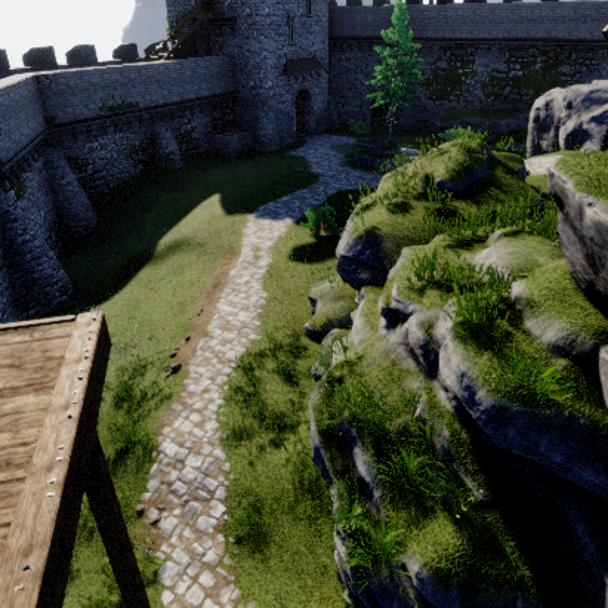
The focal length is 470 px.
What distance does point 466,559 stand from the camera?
19.2ft

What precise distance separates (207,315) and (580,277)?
495 inches

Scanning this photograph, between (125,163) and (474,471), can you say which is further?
(125,163)

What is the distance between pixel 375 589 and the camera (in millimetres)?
6545

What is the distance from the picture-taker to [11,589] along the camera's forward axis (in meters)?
3.21

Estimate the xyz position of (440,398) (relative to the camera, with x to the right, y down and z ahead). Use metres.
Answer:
(2.10, 1.44, 7.35)

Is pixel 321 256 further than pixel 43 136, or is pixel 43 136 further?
pixel 43 136

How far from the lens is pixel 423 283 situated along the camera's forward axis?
28.7 feet

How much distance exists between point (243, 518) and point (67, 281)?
1598 cm

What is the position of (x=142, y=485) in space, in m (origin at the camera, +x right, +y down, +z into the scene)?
(-3.75, 4.21, 11.28)

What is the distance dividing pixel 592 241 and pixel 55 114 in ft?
92.2

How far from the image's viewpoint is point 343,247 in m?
11.9

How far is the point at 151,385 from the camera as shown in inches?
518

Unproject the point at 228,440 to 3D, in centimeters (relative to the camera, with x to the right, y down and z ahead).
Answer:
(-181, 325, 1159)

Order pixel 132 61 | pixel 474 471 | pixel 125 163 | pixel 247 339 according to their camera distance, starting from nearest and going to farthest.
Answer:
pixel 474 471 → pixel 247 339 → pixel 125 163 → pixel 132 61

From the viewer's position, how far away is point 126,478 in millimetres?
11620

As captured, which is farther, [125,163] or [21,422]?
[125,163]

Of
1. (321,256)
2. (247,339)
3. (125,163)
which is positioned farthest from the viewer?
(125,163)

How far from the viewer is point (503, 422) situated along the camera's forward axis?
5.80 metres

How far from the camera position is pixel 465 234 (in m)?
10.2

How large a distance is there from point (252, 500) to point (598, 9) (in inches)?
1656

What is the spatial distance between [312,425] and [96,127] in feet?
89.3

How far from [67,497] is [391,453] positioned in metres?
4.79
